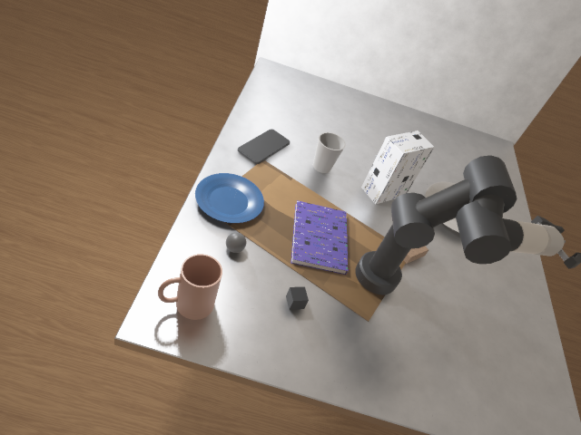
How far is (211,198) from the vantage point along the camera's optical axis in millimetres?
1098

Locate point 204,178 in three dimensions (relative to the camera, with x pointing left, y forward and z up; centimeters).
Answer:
(19.7, 111.9, 9.1)

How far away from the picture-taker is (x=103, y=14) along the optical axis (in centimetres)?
313.8

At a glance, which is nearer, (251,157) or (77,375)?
(251,157)

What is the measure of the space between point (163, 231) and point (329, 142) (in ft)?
3.50

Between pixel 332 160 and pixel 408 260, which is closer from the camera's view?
pixel 408 260

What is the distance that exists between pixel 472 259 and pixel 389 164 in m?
0.40

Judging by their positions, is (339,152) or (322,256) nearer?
(322,256)

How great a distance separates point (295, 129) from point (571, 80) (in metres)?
4.08

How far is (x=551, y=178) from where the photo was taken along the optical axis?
3.17m

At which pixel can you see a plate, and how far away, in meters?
(229, 198), 1.112 meters

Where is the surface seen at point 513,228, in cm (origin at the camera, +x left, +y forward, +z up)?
(-37.8, 82.4, -1.9)

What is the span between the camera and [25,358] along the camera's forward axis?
5.196 ft

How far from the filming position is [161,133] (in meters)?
2.50

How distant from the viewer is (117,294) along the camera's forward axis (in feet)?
5.98

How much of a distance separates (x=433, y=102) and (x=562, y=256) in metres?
0.83

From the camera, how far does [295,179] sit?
121.9 centimetres

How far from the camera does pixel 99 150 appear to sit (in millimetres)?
2302

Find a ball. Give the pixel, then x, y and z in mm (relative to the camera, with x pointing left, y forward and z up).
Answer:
(236, 242), at (110, 988, -51)
